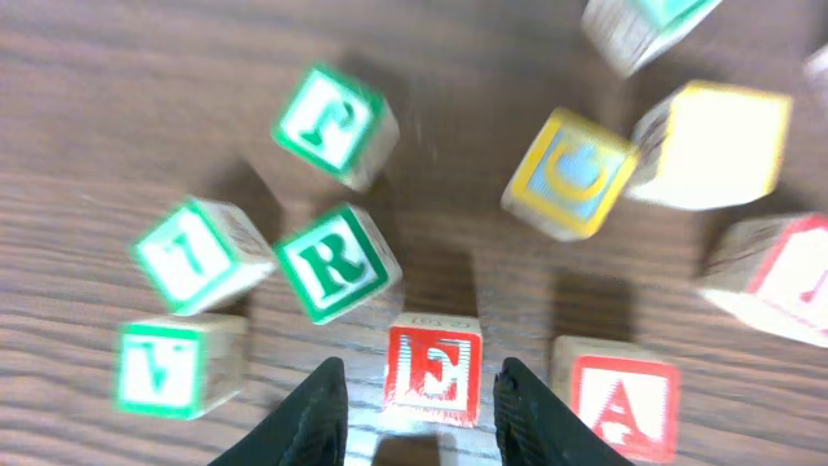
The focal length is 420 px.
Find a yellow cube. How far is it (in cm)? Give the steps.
Position in the image: (576, 168)
Edges: (526, 152), (614, 203)
Apparent size = √((614 − 526)² + (203 − 152)²) = 102 px
Actual size ≈ 3.1 cm
Distance from the camera = focal length × actual size ÷ apparent size = 420 × 3.1 ÷ 102 = 12.8 cm
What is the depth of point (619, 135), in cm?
15.9
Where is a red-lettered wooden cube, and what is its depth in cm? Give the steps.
Position in the image: (435, 344)
Edges: (386, 364), (480, 373)
Apparent size = √((480 − 386)² + (373 − 364)²) = 94 px
Actual size ≈ 3.0 cm
Distance from the camera = focal length × actual size ÷ apparent size = 420 × 3.0 ÷ 94 = 13.4 cm
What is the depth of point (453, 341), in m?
0.131
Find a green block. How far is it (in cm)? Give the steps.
Position in the image: (338, 260)
Edges: (314, 224), (361, 302)
Apparent size = √((361 − 314)² + (302 − 224)²) = 91 px
Actual size ≈ 3.0 cm
Distance from the camera = focal length × actual size ÷ apparent size = 420 × 3.0 ÷ 91 = 13.8 cm
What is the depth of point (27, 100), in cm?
18.5
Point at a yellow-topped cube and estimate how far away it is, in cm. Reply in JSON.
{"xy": [712, 135], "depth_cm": 12.8}
